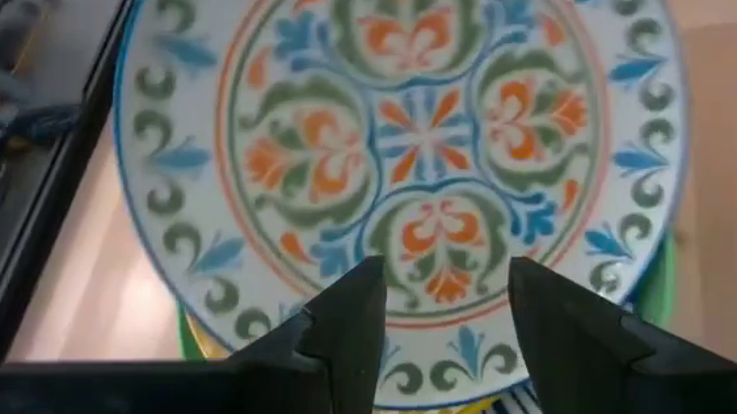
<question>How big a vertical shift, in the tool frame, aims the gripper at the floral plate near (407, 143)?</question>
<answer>Approximately 1.9 cm up.</answer>
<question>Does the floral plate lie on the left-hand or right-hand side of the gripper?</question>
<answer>That's left.</answer>
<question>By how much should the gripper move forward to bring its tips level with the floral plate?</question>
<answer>Roughly 6.7 cm ahead of the tips.</answer>
